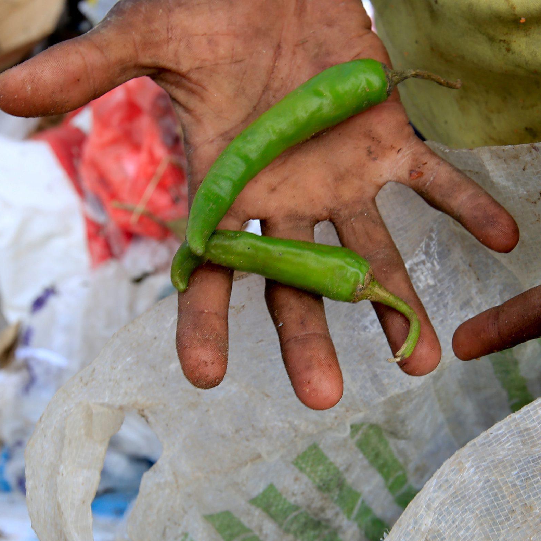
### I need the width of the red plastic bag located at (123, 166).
4.5 inches.

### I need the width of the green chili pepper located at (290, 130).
0.6 inches.

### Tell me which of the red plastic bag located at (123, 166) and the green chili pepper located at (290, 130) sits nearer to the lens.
The green chili pepper.

